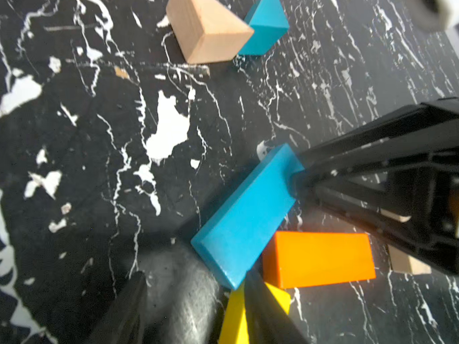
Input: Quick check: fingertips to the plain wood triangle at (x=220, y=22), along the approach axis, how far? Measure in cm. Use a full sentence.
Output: Along the tool axis, the plain wood triangle at (x=220, y=22) sits beyond the tool tip by 9.3 cm.
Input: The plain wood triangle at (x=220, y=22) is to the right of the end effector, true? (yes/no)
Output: Yes.
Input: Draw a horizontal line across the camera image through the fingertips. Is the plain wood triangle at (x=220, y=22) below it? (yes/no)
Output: No.
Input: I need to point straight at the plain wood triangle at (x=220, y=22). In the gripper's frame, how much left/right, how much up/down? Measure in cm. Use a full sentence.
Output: The in-plane displacement from the gripper axis to the plain wood triangle at (x=220, y=22) amounts to 1.4 cm to the right and 9.4 cm up.
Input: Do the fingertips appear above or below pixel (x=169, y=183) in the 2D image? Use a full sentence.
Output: In the 2D image, the fingertips are below pixel (x=169, y=183).
